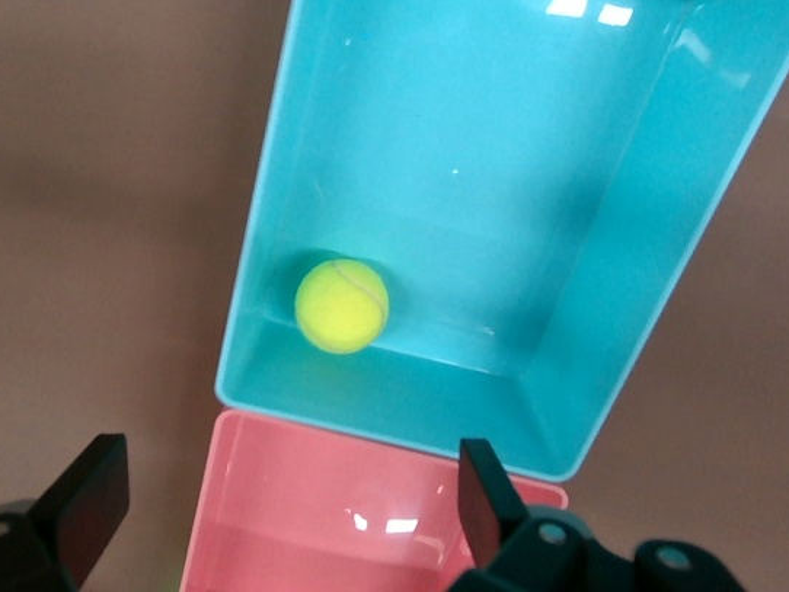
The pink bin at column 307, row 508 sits 52 cm from the camera.
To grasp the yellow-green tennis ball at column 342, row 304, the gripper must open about 6 cm.
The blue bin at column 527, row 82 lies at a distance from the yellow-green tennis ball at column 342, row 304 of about 20 cm.
